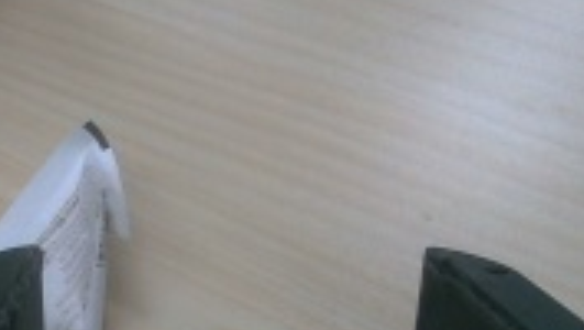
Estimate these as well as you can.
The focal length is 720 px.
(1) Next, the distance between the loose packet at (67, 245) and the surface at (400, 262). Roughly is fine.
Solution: About 9 centimetres apart.
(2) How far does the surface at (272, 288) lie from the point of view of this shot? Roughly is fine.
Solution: I'd say 19 centimetres.
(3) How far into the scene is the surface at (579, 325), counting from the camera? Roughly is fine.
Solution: Looks like 8 centimetres.
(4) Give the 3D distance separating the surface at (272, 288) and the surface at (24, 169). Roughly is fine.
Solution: Roughly 9 centimetres.
